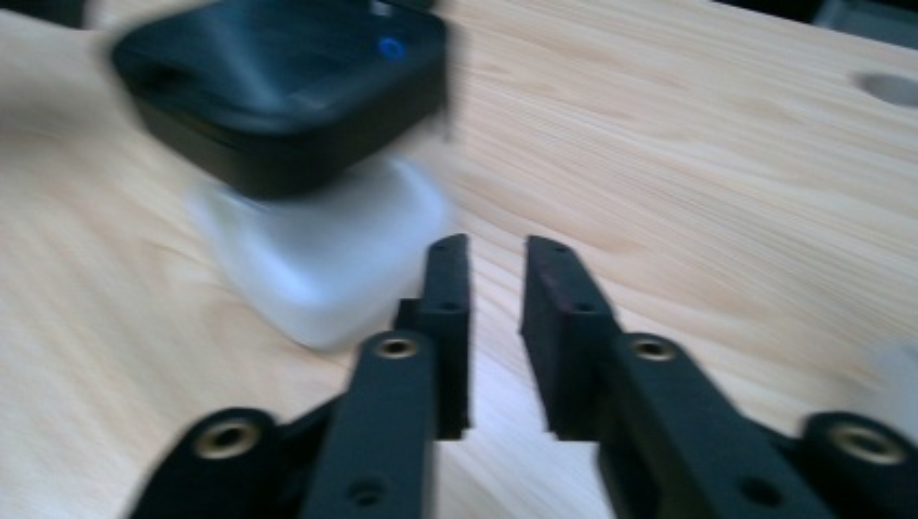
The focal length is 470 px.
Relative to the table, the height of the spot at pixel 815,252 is 0.0 in.
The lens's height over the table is 5.4 in.
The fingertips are 2.0 in off the table.
